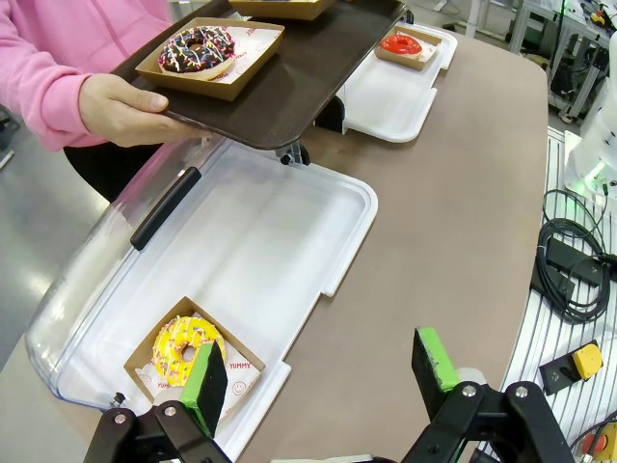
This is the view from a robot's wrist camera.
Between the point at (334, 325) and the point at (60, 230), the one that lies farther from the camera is the point at (60, 230).
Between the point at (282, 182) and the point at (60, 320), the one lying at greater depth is the point at (282, 182).
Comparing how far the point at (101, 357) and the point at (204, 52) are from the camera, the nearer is the point at (204, 52).
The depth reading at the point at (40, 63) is 35.6 centimeters.
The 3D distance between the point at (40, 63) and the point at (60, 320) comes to 38.1 centimeters.
